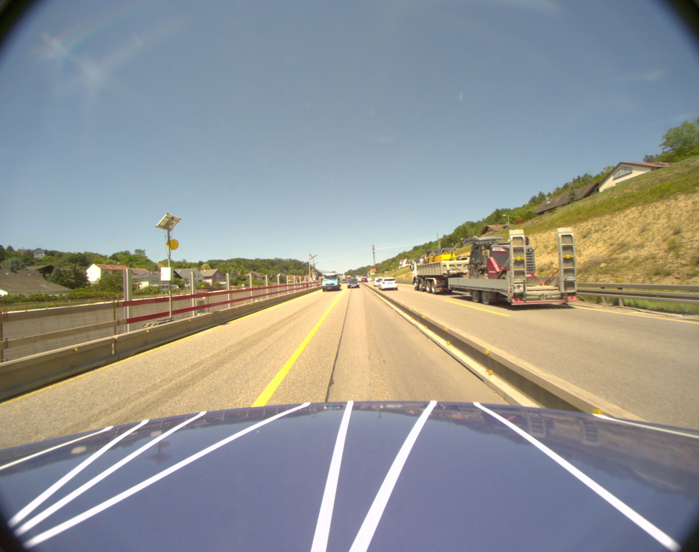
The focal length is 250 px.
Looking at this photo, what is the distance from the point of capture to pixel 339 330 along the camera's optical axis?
7.79 m

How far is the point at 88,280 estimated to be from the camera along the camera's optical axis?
226ft

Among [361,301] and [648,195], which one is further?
[648,195]

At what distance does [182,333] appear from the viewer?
23.5 ft

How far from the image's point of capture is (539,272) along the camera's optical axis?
8.50m

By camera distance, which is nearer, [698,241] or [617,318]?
[617,318]

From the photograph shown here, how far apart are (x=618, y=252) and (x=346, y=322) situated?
1847 cm

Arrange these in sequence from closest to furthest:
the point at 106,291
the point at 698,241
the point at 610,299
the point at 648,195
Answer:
the point at 610,299 → the point at 698,241 → the point at 648,195 → the point at 106,291

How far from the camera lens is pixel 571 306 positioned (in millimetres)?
8541

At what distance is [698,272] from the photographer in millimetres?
10453

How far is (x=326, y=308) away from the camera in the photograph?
1357 cm

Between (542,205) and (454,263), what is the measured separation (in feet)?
247

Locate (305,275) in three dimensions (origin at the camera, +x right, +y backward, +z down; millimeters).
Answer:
(-10645, -57534, -661)

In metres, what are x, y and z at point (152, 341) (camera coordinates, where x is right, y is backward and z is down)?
(-4.93, -6.09, 1.56)

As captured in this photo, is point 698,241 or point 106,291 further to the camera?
point 106,291

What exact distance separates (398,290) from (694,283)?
1802 centimetres

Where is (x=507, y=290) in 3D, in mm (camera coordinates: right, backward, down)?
(6235, -9750, 479)

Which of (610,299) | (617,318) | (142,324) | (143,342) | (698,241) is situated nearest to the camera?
(143,342)

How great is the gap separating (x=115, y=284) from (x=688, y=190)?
323 feet

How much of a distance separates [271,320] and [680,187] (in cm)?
2811

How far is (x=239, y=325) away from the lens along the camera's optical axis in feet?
30.5

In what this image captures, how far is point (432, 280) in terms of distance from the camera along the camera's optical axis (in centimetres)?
1968

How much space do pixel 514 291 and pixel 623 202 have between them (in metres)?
21.5
